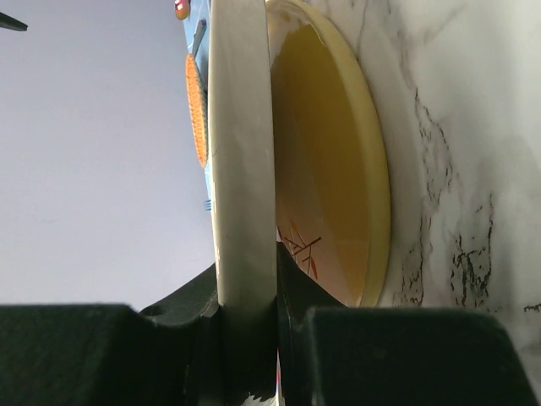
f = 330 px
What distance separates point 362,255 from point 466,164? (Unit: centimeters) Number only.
5.7
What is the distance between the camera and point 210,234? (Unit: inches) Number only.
29.7
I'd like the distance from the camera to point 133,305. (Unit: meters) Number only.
0.722
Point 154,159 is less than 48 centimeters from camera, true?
No.
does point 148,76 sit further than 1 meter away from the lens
No.
